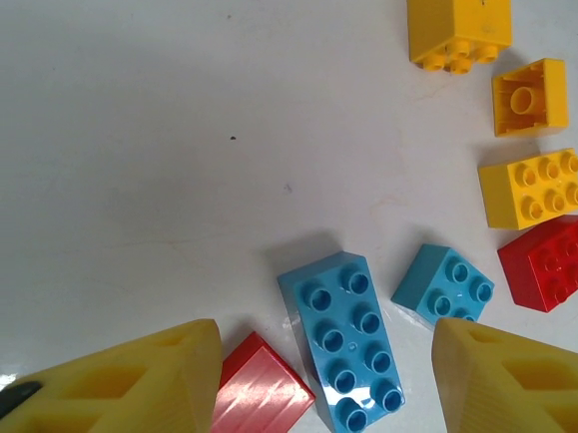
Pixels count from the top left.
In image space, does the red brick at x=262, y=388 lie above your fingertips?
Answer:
No
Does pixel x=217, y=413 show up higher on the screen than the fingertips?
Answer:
No
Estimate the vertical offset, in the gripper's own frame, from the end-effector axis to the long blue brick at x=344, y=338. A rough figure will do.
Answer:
Down: 4 centimetres
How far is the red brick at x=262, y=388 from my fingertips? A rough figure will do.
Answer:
6 centimetres
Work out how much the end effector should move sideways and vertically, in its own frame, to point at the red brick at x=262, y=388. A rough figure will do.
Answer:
Left: 2 centimetres; down: 5 centimetres
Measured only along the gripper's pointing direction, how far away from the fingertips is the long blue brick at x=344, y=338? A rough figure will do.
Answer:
4 centimetres
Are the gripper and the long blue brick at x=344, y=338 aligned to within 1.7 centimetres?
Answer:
No
